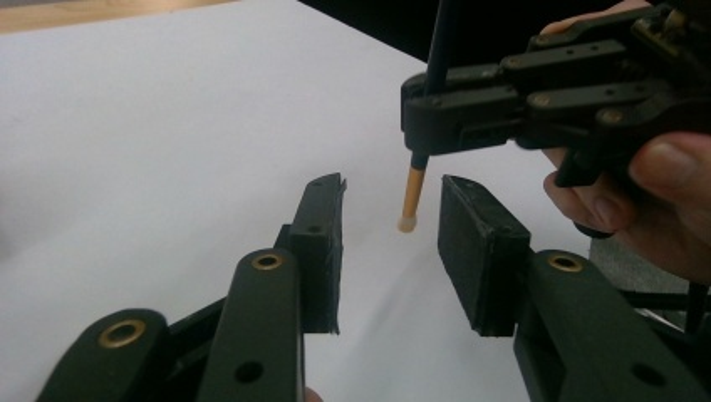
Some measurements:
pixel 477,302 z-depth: 0.08 m.
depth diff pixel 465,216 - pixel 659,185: -0.03 m.
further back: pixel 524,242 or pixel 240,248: Pixel 240,248.
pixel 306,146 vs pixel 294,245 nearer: Pixel 294,245.
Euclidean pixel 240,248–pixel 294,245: 0.15 m.
